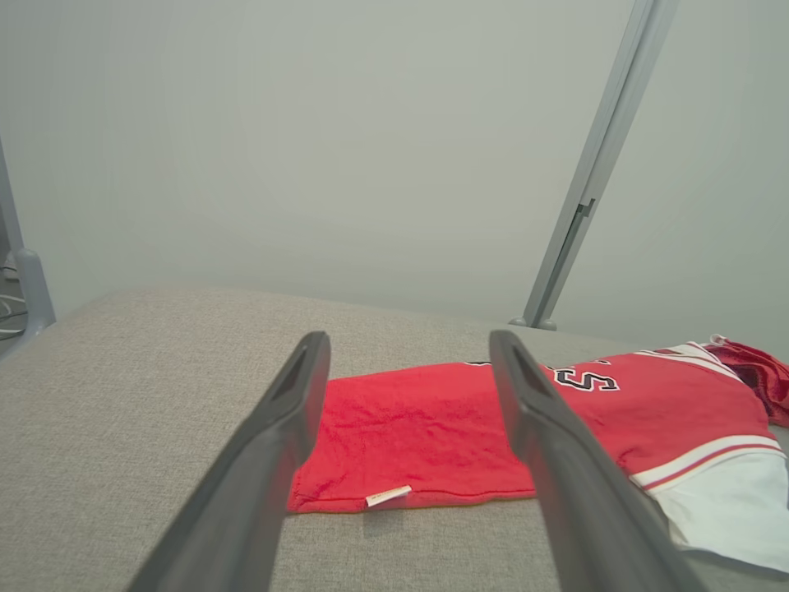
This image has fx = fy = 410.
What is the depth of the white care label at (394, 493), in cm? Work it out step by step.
Real size ≈ 2.6 cm
Edge pixels: (367, 502), (411, 489)
Size in the image = √((411 - 367)² + (502 - 489)²) = 46 px
Distance = focal length × real size / size in the image = 410 × 2.6 / 46 = 23.2 cm
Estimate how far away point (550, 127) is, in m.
0.689
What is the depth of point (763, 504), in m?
0.282
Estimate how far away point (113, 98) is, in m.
0.605
